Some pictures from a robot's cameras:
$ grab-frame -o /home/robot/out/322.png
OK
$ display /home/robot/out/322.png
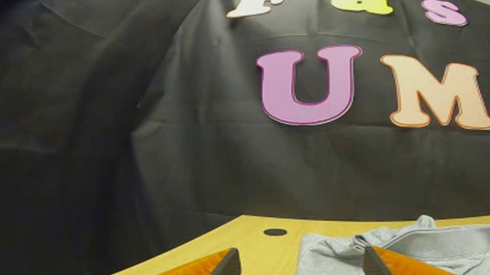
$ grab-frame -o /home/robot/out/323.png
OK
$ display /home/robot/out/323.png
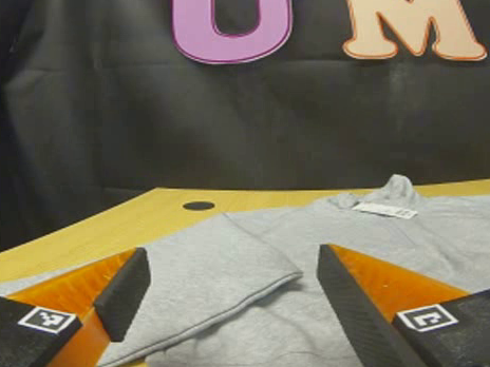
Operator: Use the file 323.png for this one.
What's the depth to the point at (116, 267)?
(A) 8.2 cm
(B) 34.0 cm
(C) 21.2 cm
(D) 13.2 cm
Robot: (D) 13.2 cm
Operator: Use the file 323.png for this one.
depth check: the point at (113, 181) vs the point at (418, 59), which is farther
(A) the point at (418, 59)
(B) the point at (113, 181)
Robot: (B) the point at (113, 181)
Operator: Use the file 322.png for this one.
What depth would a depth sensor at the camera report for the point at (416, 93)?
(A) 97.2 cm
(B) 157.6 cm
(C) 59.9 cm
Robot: (C) 59.9 cm
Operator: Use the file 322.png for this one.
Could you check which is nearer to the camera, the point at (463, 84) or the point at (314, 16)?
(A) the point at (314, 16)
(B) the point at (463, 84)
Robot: (B) the point at (463, 84)
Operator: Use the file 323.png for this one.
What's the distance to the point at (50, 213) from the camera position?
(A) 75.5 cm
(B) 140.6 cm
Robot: (A) 75.5 cm
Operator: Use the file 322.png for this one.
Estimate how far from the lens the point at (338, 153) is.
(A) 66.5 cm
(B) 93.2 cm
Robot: (A) 66.5 cm
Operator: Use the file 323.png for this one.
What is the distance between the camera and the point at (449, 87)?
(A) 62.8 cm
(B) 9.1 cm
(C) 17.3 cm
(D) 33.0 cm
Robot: (A) 62.8 cm
